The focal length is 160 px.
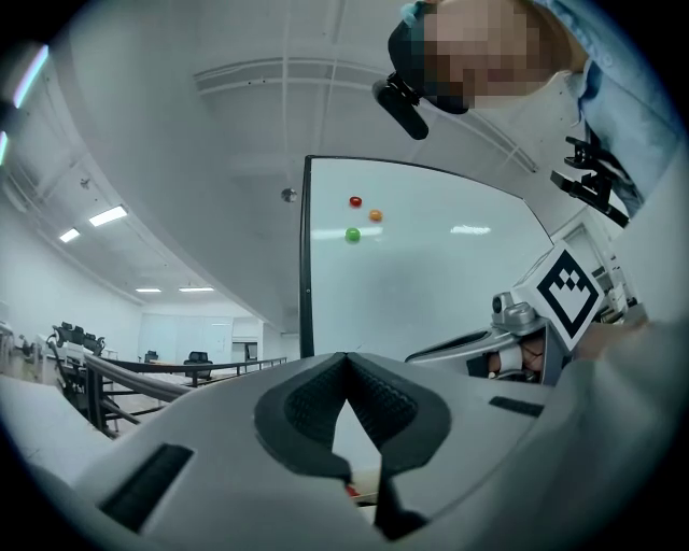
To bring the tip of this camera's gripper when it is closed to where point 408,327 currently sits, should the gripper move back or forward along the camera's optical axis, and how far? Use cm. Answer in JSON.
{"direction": "forward", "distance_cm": 13.7}

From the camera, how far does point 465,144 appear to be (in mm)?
1841

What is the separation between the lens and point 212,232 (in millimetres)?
1796

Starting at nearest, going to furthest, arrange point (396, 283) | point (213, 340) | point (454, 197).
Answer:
point (396, 283), point (454, 197), point (213, 340)

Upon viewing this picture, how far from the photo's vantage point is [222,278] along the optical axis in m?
2.106

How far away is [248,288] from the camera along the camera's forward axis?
2.855 m

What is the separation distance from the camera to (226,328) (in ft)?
12.905

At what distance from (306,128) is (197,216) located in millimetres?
1769

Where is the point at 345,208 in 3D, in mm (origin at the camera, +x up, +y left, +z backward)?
(155, -1, -349)

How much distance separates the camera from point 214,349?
359.6 cm

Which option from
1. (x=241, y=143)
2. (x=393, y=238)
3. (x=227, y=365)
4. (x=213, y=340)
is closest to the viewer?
(x=393, y=238)

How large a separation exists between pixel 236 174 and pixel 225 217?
2.268ft

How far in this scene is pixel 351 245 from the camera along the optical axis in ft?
1.001

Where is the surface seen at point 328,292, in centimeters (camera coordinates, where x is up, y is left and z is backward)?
(-2.5, 2.6, -26.1)

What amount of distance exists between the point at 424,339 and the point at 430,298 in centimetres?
7.5

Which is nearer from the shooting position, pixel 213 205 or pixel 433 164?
pixel 213 205

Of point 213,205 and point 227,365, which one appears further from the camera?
point 227,365

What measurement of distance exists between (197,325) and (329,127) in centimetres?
569.1

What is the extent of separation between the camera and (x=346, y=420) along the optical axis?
182 millimetres

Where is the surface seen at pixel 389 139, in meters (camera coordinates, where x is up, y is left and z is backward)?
(1.992, -0.643, -1.889)

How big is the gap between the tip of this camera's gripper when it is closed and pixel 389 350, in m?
0.145

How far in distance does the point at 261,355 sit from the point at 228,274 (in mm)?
2987

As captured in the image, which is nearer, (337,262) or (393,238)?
(337,262)

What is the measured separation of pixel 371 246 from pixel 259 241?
3.310 meters

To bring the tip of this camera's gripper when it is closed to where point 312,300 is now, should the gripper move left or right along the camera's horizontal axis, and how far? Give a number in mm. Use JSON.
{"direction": "left", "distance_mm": 59}

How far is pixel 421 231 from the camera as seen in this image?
1.119 feet

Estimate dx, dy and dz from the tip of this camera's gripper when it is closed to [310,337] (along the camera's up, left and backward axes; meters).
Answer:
(-0.036, 0.058, -0.116)
